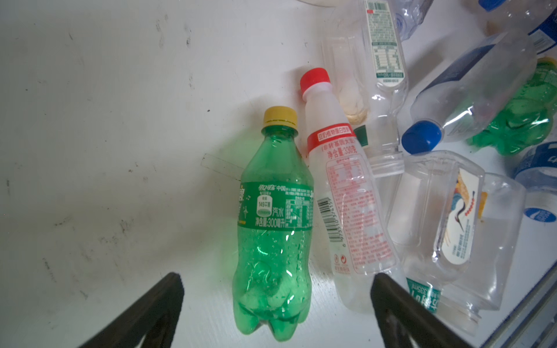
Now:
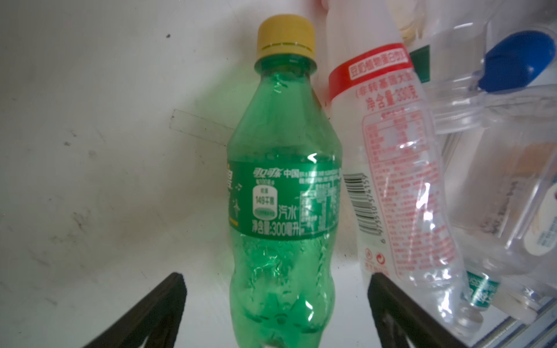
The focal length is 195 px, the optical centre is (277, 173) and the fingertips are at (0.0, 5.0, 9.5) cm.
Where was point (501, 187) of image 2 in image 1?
[422, 216]
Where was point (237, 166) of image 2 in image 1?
[248, 185]
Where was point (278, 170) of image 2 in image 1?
[273, 186]
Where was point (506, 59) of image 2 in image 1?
[415, 135]
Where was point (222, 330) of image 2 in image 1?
[217, 337]
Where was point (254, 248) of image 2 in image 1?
[255, 237]
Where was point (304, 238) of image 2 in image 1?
[288, 230]
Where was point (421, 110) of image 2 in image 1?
[359, 159]
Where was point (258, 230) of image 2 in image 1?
[259, 223]
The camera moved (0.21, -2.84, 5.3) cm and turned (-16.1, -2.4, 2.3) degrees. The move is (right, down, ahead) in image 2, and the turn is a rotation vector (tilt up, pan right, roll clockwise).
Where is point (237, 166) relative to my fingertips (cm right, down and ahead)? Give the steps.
Same point in image 1: (248, 185)
Lens distortion: small
With the camera's turn undone = (248, 185) rotated by (16.1, 2.4, -2.3) degrees = (255, 131)
Shift in y = 131 - 166 = -35 px
Pixels from centre = 131 - 173 = -42 px
Depth = (focal length · move down - pixels from centre · move ahead) / shift = (195 · (-2.84) - (-42) · 5.3) / (-35) = (-553.8 - (-222.6)) / (-35) = -331.2 / (-35) = 9.5 cm
Right of the camera = (x - centre x) · depth / focal length = (237 - 277) · 9.5 / 195 = -1.9 cm
Down from the camera = (y - centre y) · depth / focal length = (166 - 173) · 9.5 / 195 = -0.3 cm
From the fingertips = (right, down, depth) - fingertips = (-1.9, -0.3, 9.5) - (0.0, 5.0, 9.5) = (-1.9, -5.3, 0.0) cm
Is that point where the fingertips would close? no
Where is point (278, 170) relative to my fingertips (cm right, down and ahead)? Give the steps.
Same point in image 1: (273, 186)
Lens distortion: small
With the camera's turn undone = (273, 186) rotated by (16.1, 2.4, -2.3) degrees = (281, 131)
Shift in y = 131 - 170 = -39 px
Pixels from centre = 131 - 173 = -42 px
Depth = (focal length · move down - pixels from centre · move ahead) / shift = (195 · (-2.84) - (-42) · 5.3) / (-39) = (-553.8 - (-222.6)) / (-39) = -331.2 / (-39) = 8.5 cm
Right of the camera = (x - centre x) · depth / focal length = (278 - 277) · 8.5 / 195 = 0.0 cm
Down from the camera = (y - centre y) · depth / focal length = (170 - 173) · 8.5 / 195 = -0.1 cm
From the fingertips = (right, down, depth) - fingertips = (0.0, -0.1, 8.5) - (0.0, 5.0, 9.5) = (0.0, -5.1, -1.0) cm
Is that point where the fingertips would close? no
